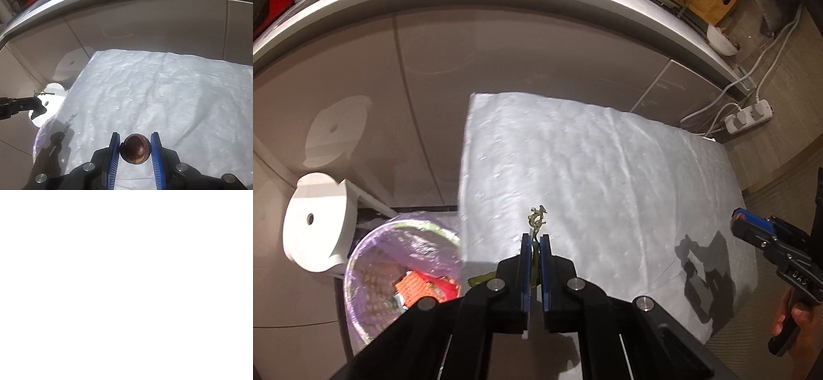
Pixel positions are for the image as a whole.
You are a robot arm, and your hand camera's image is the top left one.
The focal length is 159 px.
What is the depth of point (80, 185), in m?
0.06
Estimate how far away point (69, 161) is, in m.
0.24
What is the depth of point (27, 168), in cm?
81.9
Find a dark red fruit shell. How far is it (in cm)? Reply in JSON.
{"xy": [135, 148], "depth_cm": 11.7}
